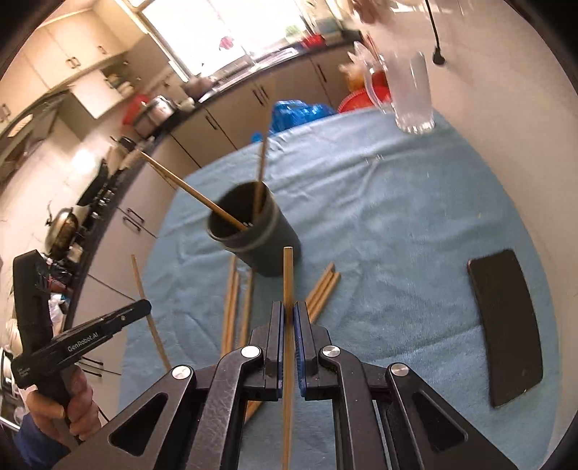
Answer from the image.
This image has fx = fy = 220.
### Range to the spot at x=319, y=179? Use cm.
34.8

### Quick one: the spot at x=327, y=299 or the spot at x=238, y=146, which is farther out from the camera?
spot at x=238, y=146

### What's the camera-distance offset of the spot at x=168, y=110 beyond the spot at x=251, y=208? Use cm.
96.4

### The spot at x=394, y=169 closer than the spot at x=283, y=175? (yes/no)
Yes.

### Give an estimate of the distance between the spot at x=251, y=208 and the spot at x=327, y=299. Use cm.
13.9

### Estimate, in the real 3D scene, the distance from the spot at x=238, y=146 to the spot at x=319, y=179. Use cm.
132.8

